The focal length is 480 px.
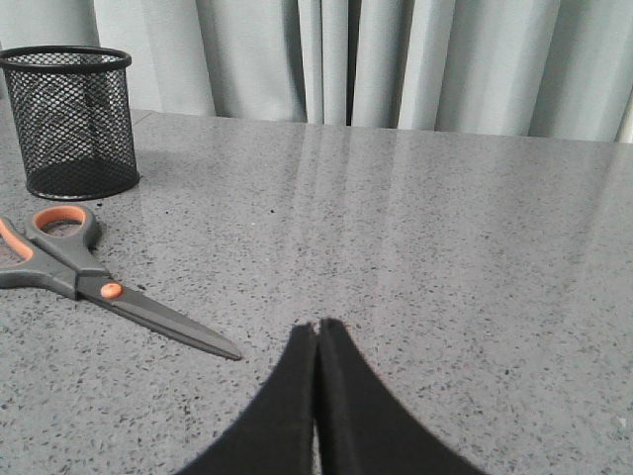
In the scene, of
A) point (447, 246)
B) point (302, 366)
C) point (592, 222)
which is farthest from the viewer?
point (592, 222)

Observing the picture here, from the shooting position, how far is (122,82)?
1.171ft

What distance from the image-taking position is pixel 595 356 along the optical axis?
23.8 centimetres

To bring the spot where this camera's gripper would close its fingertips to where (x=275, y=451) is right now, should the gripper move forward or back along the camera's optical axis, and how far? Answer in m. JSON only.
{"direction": "back", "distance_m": 0.052}

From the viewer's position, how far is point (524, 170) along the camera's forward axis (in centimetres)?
48.0

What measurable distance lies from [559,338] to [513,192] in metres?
0.20

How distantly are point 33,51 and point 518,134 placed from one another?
1.728ft

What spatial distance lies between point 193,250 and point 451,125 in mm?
435

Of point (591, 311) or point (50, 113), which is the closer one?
point (591, 311)

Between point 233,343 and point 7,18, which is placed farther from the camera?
point 7,18

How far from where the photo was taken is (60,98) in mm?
335

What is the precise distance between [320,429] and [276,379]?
0.01 metres

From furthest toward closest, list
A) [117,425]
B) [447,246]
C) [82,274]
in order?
[447,246], [82,274], [117,425]

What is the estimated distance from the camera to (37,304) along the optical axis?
0.824ft

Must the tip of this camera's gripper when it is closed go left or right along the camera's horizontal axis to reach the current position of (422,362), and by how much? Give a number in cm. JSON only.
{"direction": "right", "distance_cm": 4.8}

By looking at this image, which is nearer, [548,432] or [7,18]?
[548,432]

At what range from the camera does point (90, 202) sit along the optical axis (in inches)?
14.18

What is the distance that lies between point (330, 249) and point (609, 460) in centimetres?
18.4

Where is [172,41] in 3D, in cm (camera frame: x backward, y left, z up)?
(-56.2, 17.0, 21.5)

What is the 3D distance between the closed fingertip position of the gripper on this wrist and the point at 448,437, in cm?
10.3

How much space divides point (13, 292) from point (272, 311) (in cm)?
13.8

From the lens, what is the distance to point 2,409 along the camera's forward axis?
19.2 centimetres

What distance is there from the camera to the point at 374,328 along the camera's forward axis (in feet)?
0.82

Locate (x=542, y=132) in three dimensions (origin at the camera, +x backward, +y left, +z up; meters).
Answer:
(-0.623, -0.284, 0.121)

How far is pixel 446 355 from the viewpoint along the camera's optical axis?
9.19 inches

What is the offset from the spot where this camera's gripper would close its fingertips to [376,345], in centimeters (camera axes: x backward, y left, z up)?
(-12.0, -2.7, -2.6)

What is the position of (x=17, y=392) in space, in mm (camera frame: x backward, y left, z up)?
(-200, 124, -68)
